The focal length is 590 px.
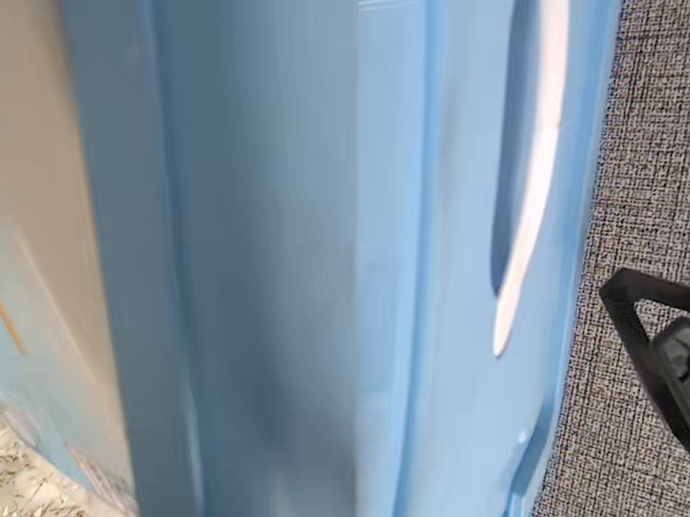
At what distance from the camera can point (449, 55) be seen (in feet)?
0.30

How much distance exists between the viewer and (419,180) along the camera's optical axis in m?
0.09

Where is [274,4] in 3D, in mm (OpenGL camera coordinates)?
(-7, 23, -59)

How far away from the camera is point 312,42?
0.06 meters

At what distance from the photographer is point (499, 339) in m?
0.17

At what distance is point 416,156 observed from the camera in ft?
0.29

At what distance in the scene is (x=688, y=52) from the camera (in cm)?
67.0

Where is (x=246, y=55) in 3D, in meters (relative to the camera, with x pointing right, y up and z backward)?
(-0.010, 0.019, -0.059)

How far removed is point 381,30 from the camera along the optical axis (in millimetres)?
73

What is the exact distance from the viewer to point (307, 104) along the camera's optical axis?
0.07m

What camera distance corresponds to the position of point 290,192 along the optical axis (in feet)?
0.22

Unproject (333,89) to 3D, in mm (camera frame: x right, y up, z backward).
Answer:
(-2, 17, -67)
